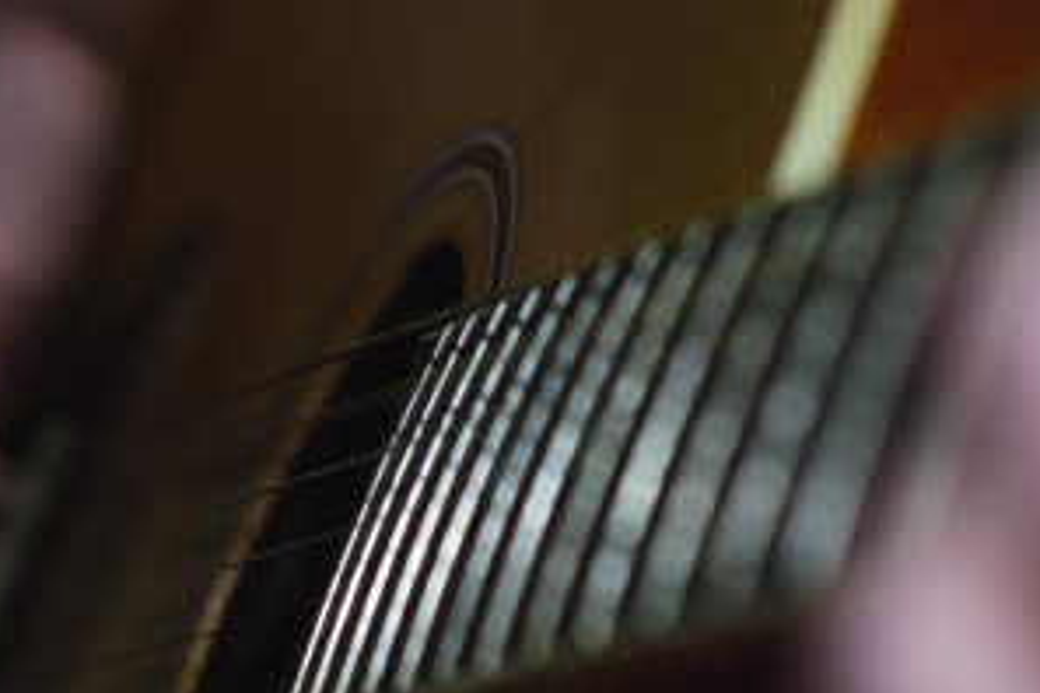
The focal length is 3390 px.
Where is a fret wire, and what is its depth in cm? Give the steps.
Pixel: (877, 379)
Edges: (793, 596), (968, 152)
Size in pixels = sqrt((968 - 793)^2 + (596 - 152)^2) = 477 px
Physical size ≈ 4.9 cm
Distance = focal length * physical size / size in pixels = 3390 * 4.9 / 477 = 34.8 cm
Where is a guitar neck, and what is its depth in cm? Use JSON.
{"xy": [646, 439], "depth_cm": 38.3}
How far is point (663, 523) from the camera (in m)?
0.37
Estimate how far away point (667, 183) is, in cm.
46.5
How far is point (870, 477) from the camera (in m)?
0.34
